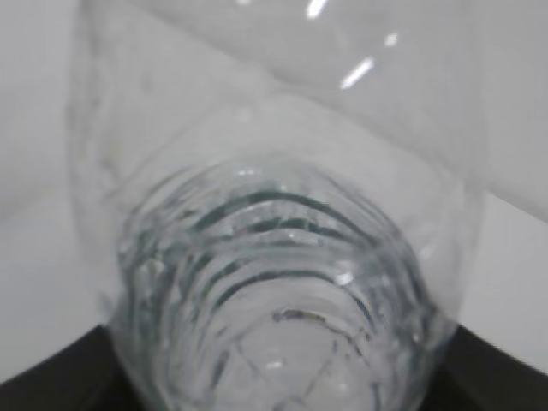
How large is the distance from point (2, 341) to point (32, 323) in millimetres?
18

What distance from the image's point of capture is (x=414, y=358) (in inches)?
3.18

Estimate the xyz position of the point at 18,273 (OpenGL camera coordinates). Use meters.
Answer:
(-0.170, -0.055, -0.280)

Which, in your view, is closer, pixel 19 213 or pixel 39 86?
pixel 19 213

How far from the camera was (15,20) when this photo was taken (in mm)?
451

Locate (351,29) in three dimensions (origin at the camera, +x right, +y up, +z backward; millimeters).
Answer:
(70, 149, -390)

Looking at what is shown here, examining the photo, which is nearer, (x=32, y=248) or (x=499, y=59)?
(x=32, y=248)

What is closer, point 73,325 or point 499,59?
point 73,325

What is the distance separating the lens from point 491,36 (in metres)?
0.38

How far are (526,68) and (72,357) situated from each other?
0.42 m

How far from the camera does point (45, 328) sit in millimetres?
260

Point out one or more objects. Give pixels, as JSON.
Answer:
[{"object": "ribbed bottle", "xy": [274, 282]}]

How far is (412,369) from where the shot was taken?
8.6cm

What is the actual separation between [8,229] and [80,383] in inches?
11.20

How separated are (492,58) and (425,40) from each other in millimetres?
66

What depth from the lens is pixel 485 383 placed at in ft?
0.21

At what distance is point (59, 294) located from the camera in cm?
27.6

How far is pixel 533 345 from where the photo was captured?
331 millimetres
